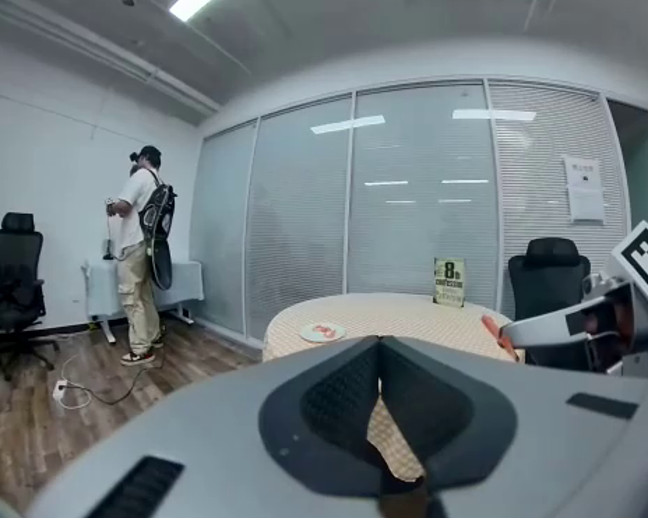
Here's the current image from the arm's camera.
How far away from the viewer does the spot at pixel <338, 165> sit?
1.59 metres
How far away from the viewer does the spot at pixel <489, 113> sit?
0.99 metres
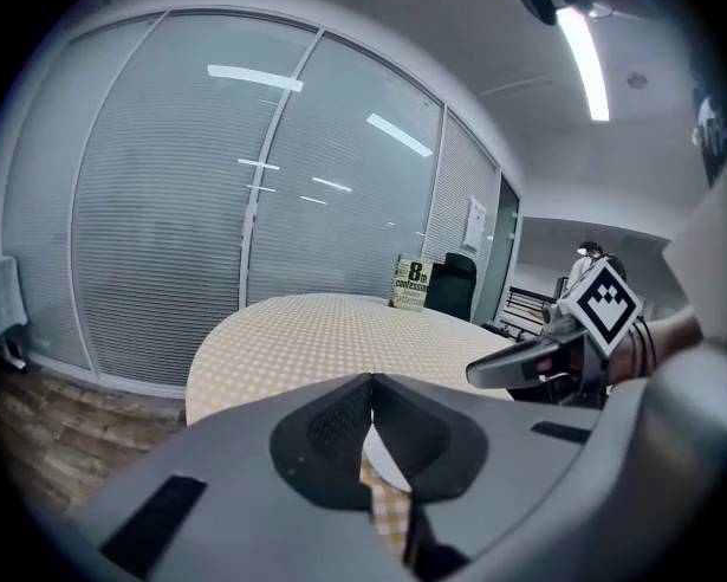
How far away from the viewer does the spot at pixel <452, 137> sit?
1.12 metres
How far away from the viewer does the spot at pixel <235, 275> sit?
0.74 metres
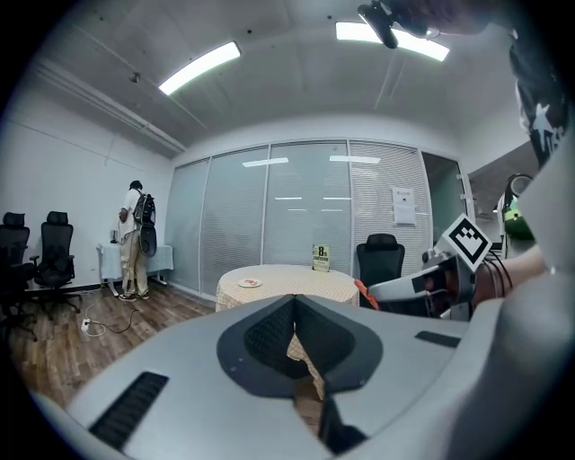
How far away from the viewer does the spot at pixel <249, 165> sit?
1.84 metres
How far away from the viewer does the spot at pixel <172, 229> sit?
2.07 metres
